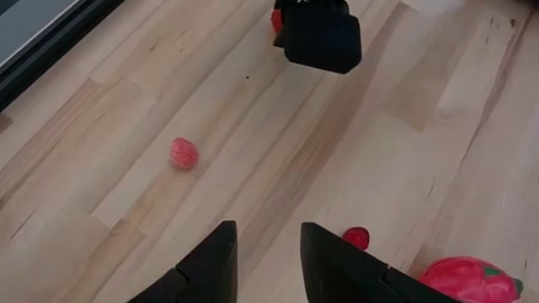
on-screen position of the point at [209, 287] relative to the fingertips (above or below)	Below.
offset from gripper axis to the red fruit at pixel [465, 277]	0.16 metres to the right / 0.11 metres down.
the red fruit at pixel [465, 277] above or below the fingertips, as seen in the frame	Below.
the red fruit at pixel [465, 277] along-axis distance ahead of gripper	0.13 metres.
